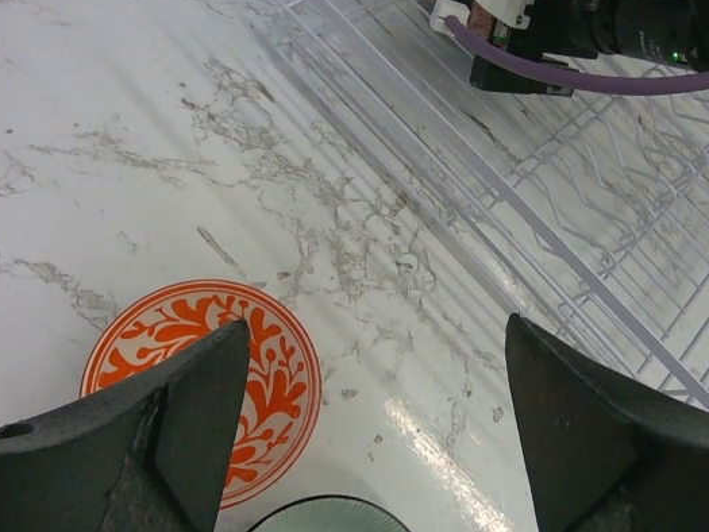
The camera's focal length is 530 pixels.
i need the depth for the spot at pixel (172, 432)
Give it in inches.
3.8
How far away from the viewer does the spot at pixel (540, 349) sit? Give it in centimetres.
11.5
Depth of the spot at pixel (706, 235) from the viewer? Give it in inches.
18.3
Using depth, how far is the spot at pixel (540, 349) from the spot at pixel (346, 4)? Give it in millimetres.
442
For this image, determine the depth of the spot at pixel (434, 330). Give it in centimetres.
37.0
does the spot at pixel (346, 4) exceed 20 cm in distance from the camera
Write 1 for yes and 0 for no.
1
